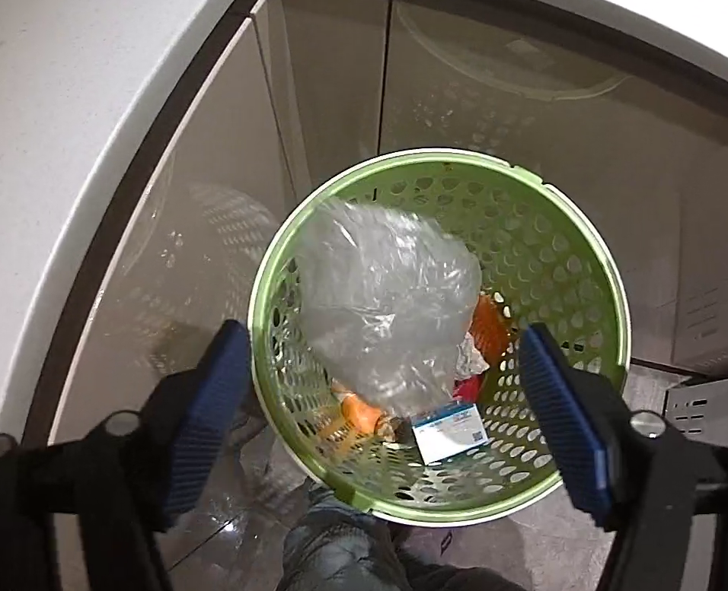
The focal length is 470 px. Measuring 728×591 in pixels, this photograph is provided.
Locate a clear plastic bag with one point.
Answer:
[384, 302]

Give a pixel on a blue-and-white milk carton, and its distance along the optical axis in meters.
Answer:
[448,431], 0.429 meters

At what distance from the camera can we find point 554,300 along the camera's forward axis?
1.297 ft

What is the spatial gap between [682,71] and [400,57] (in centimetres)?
19.9

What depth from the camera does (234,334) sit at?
11.1 centimetres

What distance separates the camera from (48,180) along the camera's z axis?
15.9 centimetres

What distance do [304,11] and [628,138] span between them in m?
0.262

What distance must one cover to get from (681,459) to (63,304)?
20.6 cm

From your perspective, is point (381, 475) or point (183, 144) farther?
point (381, 475)

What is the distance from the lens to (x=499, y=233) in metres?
0.405

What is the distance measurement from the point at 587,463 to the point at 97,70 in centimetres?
23.2

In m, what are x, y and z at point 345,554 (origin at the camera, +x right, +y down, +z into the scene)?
(-0.024, 0.310, 0.494)

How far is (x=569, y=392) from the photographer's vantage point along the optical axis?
90 mm

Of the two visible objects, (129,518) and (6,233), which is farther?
(6,233)

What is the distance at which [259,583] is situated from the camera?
0.872 meters

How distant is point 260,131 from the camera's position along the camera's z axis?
342 mm

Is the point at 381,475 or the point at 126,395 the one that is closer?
the point at 126,395

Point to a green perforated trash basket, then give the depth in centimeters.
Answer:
[591,256], 32.4 centimeters

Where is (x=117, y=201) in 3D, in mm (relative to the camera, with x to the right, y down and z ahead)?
(-112, -38, 189)

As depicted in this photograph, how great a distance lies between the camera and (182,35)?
17.9 cm

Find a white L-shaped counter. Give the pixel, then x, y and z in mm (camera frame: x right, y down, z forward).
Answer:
(12,28), at (-211, -143, 183)
